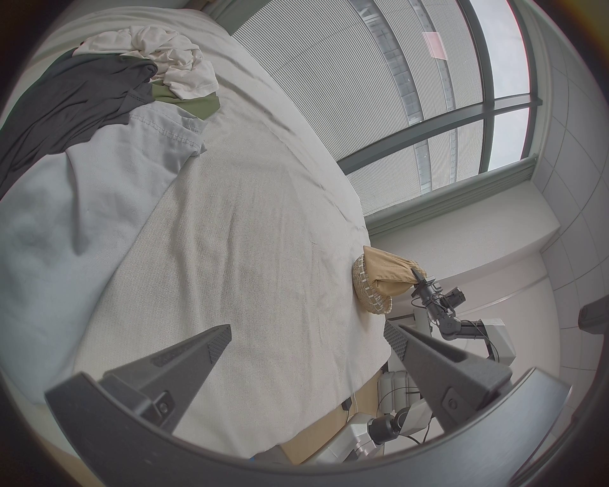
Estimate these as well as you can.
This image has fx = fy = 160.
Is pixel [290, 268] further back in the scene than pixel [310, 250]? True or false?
False
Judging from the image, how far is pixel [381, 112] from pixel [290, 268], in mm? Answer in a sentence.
The Euclidean distance from pixel [381, 112] to pixel [290, 268] measures 1409 mm.
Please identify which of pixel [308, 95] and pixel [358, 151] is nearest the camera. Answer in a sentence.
Of pixel [358, 151] and pixel [308, 95], the one nearer the lens is pixel [308, 95].
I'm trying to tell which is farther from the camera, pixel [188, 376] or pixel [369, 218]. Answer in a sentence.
Looking at pixel [188, 376] and pixel [369, 218], the one further back is pixel [369, 218].
